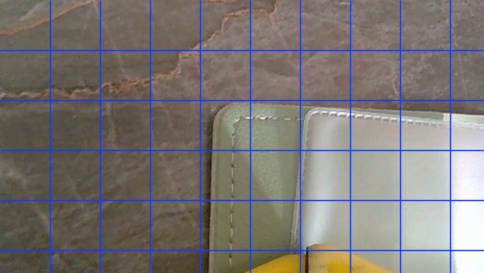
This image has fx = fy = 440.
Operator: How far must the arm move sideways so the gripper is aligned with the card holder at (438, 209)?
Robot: Right by 3.1 cm.
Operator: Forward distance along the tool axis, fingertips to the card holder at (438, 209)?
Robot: 2.1 cm.
